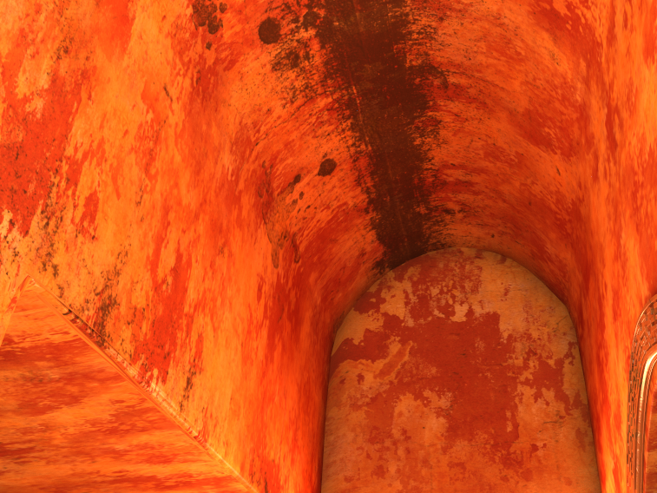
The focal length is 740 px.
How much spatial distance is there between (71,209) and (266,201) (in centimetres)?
211

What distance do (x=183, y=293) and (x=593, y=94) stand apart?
231 cm

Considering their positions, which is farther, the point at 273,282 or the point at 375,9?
the point at 273,282

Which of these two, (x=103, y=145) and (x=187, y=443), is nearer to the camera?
(x=103, y=145)

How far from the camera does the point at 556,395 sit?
559cm

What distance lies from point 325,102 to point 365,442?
8.42ft

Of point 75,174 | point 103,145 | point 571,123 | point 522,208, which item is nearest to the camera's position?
point 75,174

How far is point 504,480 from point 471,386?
81 cm

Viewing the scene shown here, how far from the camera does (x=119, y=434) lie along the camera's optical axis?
3.58m

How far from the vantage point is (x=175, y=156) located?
12.1 feet

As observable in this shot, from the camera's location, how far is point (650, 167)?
2.77m

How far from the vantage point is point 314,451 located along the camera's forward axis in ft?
18.3

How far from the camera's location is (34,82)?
2.69m

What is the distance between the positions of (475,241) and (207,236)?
3121mm

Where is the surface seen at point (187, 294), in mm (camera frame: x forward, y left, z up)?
(3666, 600, -220)

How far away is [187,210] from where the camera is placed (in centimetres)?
376

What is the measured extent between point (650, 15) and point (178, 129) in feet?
7.13

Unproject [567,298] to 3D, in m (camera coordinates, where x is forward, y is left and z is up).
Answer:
(5.89, -1.94, -0.43)

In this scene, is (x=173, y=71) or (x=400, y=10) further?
(x=400, y=10)

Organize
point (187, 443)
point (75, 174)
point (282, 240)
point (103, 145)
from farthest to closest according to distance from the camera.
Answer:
point (282, 240) → point (187, 443) → point (103, 145) → point (75, 174)

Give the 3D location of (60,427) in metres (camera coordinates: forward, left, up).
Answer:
(3.51, 1.05, -0.76)

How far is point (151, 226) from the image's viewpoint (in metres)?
3.38

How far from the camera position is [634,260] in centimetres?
322
